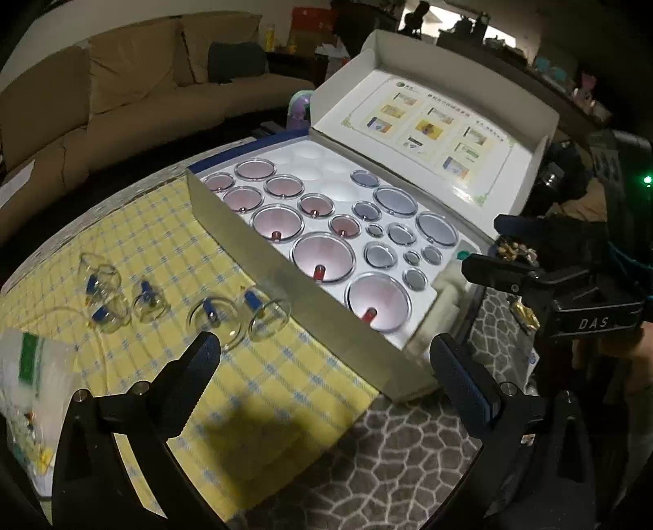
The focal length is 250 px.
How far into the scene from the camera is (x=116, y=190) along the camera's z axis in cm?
68.8

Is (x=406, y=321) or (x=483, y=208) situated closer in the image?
(x=406, y=321)

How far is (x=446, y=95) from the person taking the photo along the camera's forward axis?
40.1cm

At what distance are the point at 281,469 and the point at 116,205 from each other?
54.8 cm

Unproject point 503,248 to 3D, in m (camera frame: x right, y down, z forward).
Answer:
(0.416, -0.034, 0.480)

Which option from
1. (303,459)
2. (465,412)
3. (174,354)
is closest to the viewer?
(465,412)

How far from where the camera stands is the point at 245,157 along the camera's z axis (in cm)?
38.5

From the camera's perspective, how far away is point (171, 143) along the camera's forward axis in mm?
786

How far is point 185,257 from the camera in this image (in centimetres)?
34.4

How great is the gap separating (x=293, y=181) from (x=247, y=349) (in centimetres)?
24.7

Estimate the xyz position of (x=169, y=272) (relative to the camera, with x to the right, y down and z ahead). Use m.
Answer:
(-0.227, 0.014, 0.321)

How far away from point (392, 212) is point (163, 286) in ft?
1.15

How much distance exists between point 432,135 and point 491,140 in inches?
4.89

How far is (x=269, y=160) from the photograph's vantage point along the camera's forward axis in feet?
1.30

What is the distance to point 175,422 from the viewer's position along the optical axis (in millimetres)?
62

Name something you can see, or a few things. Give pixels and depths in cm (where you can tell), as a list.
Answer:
- white foam tray [423, 301]: 26.9 cm
- box lid [441, 130]: 38.9 cm
- green label [29, 367]

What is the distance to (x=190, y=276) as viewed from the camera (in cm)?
32.6
